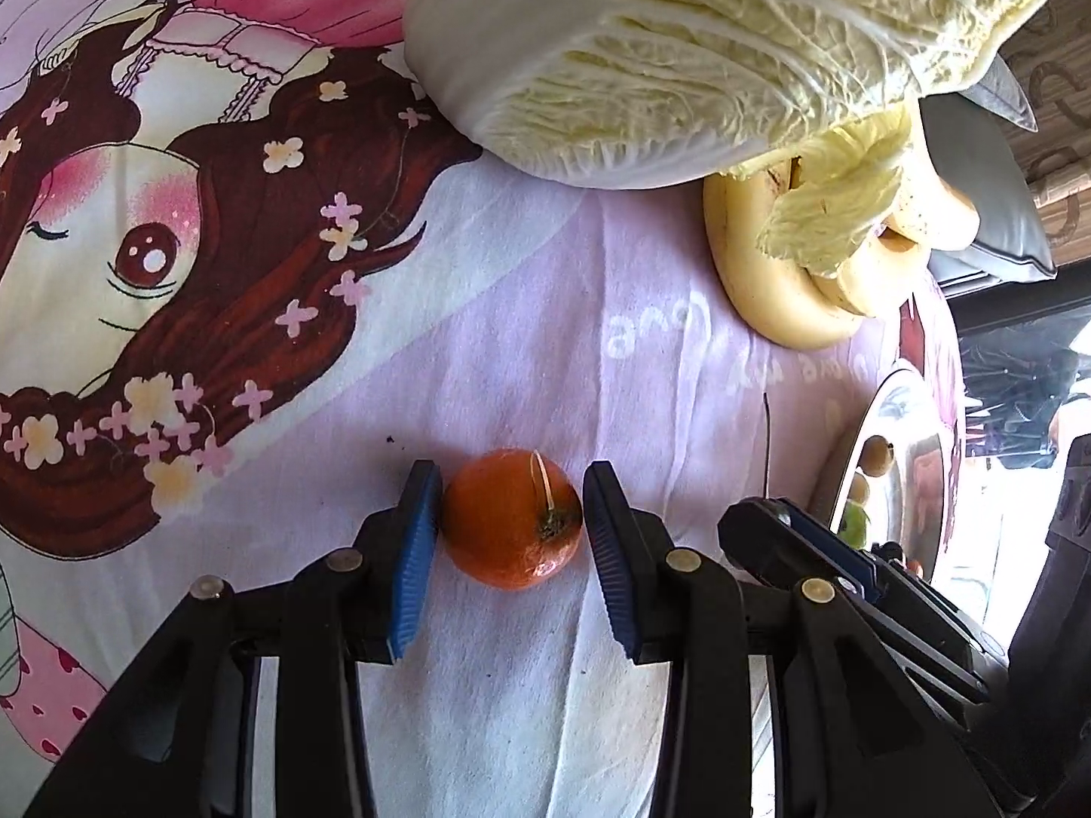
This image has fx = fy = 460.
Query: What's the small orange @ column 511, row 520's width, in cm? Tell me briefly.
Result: About 3.7 cm across.
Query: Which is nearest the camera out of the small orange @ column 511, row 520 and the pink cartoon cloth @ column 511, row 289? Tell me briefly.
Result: The small orange sits closer.
